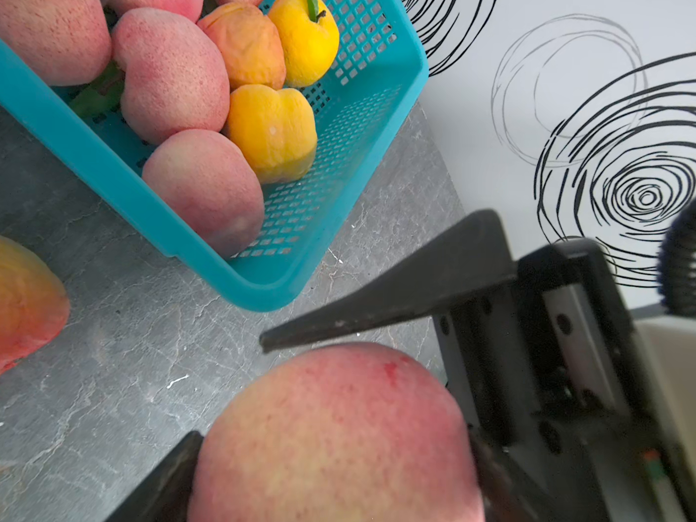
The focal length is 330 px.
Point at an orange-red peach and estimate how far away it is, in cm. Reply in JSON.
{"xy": [337, 460], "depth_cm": 6.5}
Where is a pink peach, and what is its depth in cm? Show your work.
Position in the image: (176, 96)
Endpoints: (125, 79), (224, 65)
Apparent size = √((224 − 125)² + (79 − 65)²) = 100 px
Physical size ≈ 6.1 cm
Depth = focal length × physical size / apparent size = 330 × 6.1 / 100 = 20.1 cm
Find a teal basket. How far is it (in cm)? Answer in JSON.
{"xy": [363, 98], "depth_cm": 37.8}
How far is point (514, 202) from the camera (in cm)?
60.5
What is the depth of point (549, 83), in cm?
50.2
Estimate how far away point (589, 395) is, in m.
0.10
